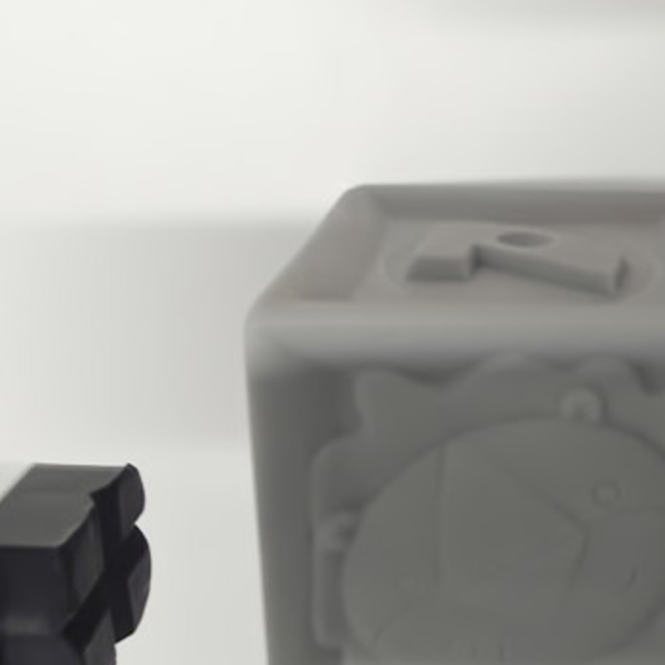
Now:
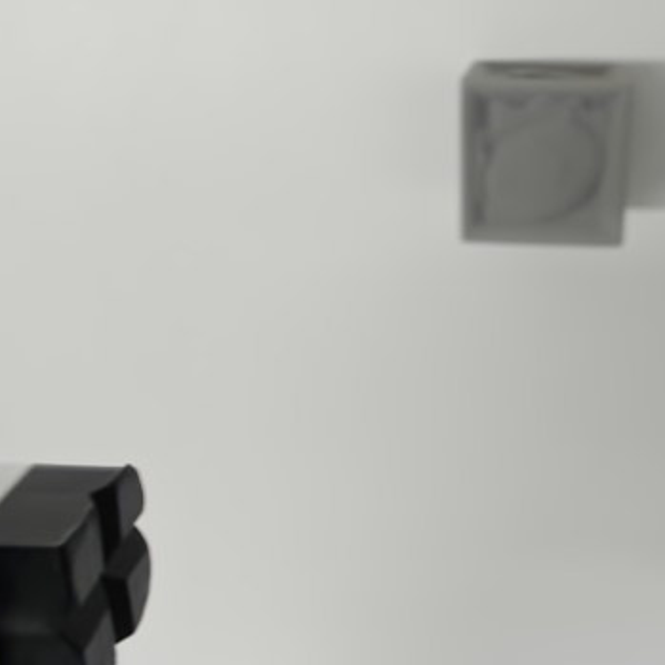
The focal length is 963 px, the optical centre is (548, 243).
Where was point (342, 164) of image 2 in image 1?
[52, 419]
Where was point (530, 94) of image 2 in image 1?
[470, 354]
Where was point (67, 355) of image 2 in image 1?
out of view
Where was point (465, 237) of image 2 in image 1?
out of view
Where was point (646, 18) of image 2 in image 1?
out of view
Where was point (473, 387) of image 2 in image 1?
out of view
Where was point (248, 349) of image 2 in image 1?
out of view
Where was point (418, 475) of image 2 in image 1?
out of view
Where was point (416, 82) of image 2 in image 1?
[213, 237]
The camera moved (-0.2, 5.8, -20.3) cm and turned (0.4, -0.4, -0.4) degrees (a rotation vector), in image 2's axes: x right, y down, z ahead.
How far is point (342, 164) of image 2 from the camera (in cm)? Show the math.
In image 1: (52, 419)
Lens distortion: small
Corrected for the turn = (52, 419) rotated by (-0.4, 0.4, 0.4) degrees = (59, 422)
Shift in x = 59 - 342 = -283 px
Pixels from centre = 59 - 548 = -489 px
Depth = (focal length * move right - pixels from centre * move ahead) / shift = (963 * (-0.2) - (-489) * (-20.3)) / (-283) = (-192.6 - 9926.7) / (-283) = -10119.3 / (-283) = 35.8 cm
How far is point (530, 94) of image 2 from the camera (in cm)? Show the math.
In image 1: (470, 354)
Lens distortion: small
Corrected for the turn = (470, 354) rotated by (-0.4, 0.4, 0.4) degrees = (476, 360)
Shift in y = 360 - 94 = 266 px
Pixels from centre = 360 - 243 = 117 px
Depth = (focal length * move down - pixels from centre * move ahead) / shift = (963 * 5.8 - 117 * (-20.3)) / 266 = (5585.4 - (-2375.1)) / 266 = 7960.5 / 266 = 29.9 cm
